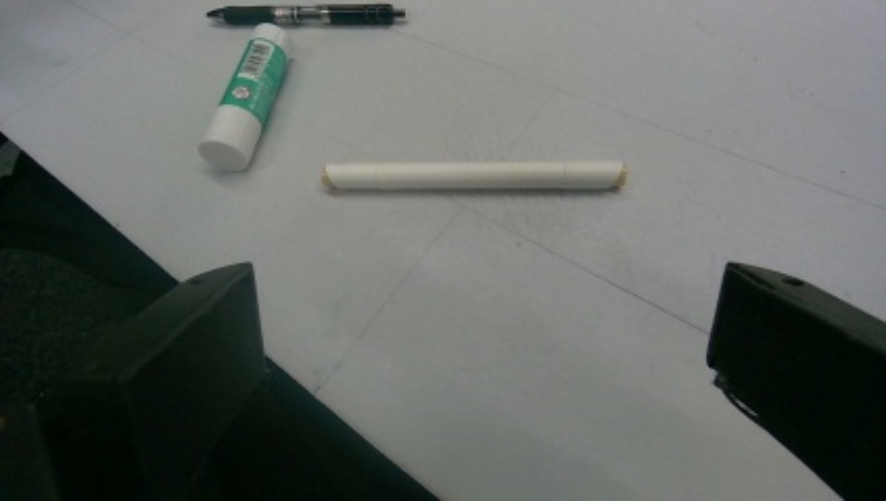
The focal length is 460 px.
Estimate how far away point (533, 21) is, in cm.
28.2
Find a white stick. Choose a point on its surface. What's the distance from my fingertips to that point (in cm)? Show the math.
Where the fingertips would meet: pixel (477, 284), depth ~ 11.2 cm
White stick: pixel (475, 176), depth ~ 21.7 cm
Forward = object depth - fingertip depth = 21.7 - 11.2 = 10.5 cm
Right of the fingertips ~ 0.7 cm
Down from the fingertips ~ -4.4 cm
Distance = sqrt(forward**2 + right**2 + down**2) = sqrt(10.5**2 + 0.7**2 + (-4.4)**2) = 11.4 cm
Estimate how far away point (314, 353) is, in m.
0.195
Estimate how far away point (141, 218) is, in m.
0.246
